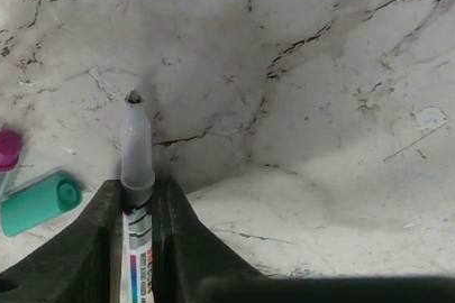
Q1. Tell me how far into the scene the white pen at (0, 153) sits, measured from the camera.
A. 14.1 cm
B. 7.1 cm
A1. A

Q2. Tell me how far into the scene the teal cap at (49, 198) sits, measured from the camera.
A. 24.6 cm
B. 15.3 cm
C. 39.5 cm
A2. B

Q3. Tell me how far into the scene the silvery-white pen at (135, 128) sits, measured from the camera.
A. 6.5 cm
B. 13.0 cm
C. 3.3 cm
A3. B

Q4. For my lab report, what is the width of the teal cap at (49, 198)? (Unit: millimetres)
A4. 13 mm

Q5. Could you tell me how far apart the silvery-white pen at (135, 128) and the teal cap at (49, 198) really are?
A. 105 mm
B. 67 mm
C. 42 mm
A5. C

